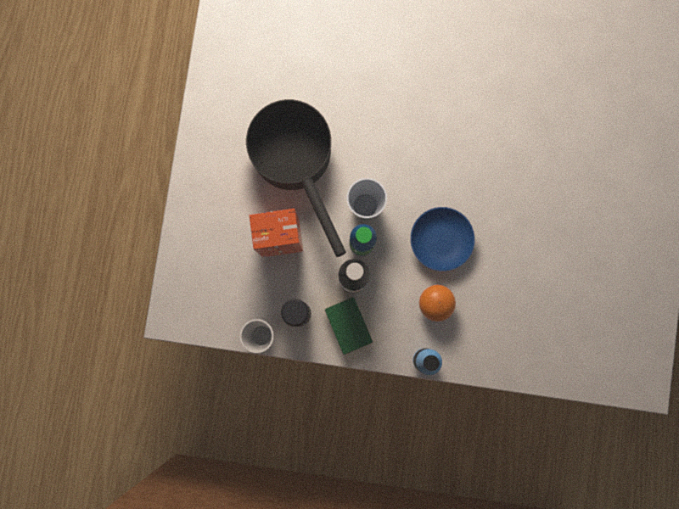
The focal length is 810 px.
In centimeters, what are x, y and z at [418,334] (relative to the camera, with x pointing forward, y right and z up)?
(166.1, 16.1, -16.5)

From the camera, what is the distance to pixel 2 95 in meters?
2.371

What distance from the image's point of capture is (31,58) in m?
2.380

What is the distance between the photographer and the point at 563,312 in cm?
166.4

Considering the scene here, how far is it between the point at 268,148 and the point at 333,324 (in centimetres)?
39.1

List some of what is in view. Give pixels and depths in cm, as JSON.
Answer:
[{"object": "cup", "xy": [256, 336], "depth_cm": 165.7}]

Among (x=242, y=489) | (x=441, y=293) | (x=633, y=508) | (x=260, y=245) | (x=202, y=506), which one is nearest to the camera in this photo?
(x=260, y=245)

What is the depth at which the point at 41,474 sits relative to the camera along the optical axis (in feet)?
7.460

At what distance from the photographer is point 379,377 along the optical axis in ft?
7.532

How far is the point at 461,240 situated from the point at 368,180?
0.243m

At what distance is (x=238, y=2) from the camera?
5.655 feet

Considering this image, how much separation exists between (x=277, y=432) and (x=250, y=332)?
72.7 centimetres

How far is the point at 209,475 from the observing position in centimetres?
205.1

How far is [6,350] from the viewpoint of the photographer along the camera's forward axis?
230.5 centimetres

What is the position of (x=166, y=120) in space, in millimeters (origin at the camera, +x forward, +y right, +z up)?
(2363, -505, 391)

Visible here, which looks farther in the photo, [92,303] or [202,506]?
[92,303]

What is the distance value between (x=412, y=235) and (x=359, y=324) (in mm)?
212

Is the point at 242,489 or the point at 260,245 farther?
the point at 242,489
